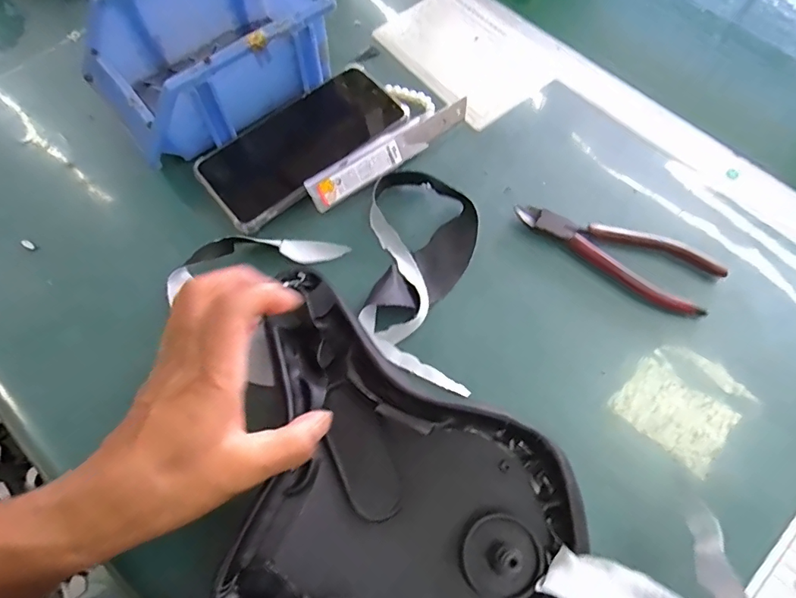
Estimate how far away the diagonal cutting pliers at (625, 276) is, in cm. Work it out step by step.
Opposite edges: (524, 224), (705, 310)
Actual size across the line of sight ~ 15.4 cm
Size in pixels = sqrt((705 - 524)**2 + (310 - 224)**2) = 200 px
Focal length ~ 480 px
Distance = focal length * actual size / size in pixels = 480 * 15.4 / 200 = 37.0 cm
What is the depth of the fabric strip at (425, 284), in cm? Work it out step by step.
Opposite edges: (425, 173), (414, 374)
Actual size across the line of sight ~ 14.7 cm
Size in pixels = sqrt((425 - 414)**2 + (374 - 173)**2) = 201 px
Distance = focal length * actual size / size in pixels = 480 * 14.7 / 201 = 35.1 cm
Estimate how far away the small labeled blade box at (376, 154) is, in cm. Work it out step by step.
Opposite edges: (310, 198), (467, 101)
Actual size across the line of sight ~ 14.7 cm
Size in pixels = sqrt((467 - 310)**2 + (198 - 101)**2) = 185 px
Distance = focal length * actual size / size in pixels = 480 * 14.7 / 185 = 38.1 cm
